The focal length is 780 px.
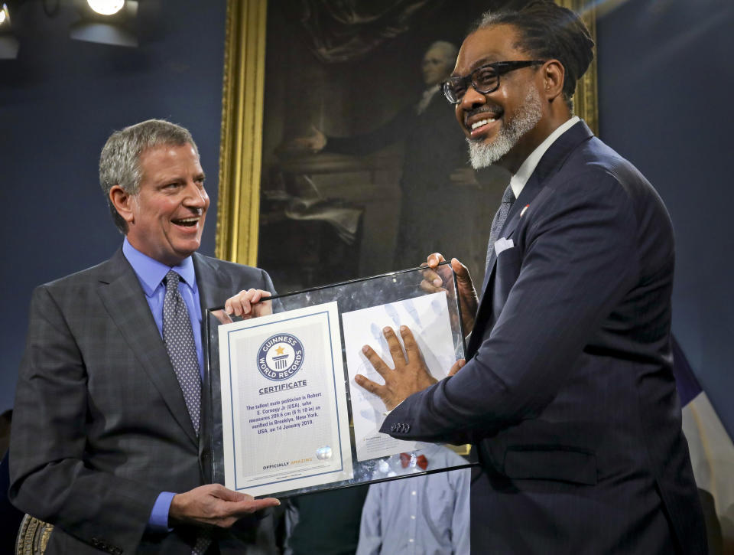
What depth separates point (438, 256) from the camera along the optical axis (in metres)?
2.07

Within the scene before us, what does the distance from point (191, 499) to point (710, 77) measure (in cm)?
343

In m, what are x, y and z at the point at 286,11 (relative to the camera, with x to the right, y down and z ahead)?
(-0.49, -1.63, 4.77)

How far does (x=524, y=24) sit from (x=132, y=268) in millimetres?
1394

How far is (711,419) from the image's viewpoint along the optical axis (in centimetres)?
372

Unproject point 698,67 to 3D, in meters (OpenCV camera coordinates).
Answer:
(1.74, -1.10, 4.09)

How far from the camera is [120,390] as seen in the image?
220 centimetres

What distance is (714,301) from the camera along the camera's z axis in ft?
12.7

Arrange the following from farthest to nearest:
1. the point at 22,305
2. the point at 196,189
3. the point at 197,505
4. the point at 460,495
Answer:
the point at 22,305
the point at 460,495
the point at 196,189
the point at 197,505

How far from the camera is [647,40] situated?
427cm

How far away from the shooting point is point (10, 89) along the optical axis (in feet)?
15.8

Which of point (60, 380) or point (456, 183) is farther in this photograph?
point (456, 183)

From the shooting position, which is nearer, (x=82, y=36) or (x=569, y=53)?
(x=569, y=53)

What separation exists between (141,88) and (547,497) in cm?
397

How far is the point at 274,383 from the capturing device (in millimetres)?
2131

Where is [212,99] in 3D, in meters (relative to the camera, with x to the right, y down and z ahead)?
(-0.94, -1.08, 4.75)

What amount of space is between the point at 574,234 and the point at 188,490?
1267 millimetres

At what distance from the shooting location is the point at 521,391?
1.58 meters

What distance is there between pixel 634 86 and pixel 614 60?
0.66ft

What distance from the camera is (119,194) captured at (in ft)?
8.56

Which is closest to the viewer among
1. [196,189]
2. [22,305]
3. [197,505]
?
[197,505]

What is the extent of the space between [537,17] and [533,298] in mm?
871

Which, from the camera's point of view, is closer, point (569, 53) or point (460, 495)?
point (569, 53)
